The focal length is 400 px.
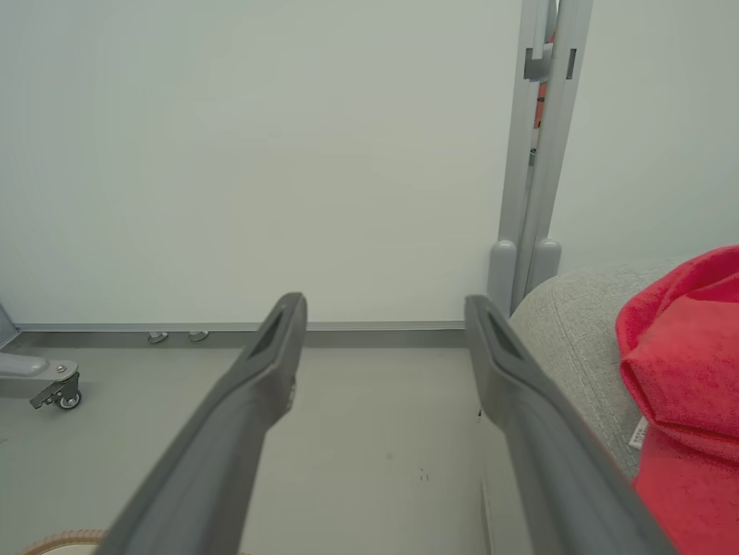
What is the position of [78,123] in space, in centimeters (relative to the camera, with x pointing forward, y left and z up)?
(56.6, 42.5, 22.5)

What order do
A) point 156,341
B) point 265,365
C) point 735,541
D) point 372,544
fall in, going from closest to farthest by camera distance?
point 265,365, point 735,541, point 372,544, point 156,341

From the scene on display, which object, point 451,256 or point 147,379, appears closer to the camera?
point 451,256

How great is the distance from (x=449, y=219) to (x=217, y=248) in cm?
38.2

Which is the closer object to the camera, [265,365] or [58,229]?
[265,365]

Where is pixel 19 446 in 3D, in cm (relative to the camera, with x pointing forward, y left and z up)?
(62.5, 56.9, -27.6)

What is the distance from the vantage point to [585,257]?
0.621m

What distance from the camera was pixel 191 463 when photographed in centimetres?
6.2

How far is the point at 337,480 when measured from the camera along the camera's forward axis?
545mm

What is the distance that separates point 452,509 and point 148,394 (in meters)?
0.551

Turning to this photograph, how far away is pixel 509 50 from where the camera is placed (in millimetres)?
486

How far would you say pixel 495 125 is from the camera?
20.96 inches

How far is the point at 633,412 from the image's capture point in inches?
8.72

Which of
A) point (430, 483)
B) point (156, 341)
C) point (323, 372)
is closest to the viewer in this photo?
point (430, 483)

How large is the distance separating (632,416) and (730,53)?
0.520 m

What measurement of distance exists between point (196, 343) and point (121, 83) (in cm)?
49.8

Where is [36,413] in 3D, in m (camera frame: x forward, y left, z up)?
(0.682, 0.588, -0.240)

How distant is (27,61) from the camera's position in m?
0.523

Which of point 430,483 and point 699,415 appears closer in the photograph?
point 699,415

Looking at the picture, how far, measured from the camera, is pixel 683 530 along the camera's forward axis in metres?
0.146

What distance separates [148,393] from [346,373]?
0.358 m

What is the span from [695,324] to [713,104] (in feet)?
1.641

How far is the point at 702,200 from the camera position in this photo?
55.8cm
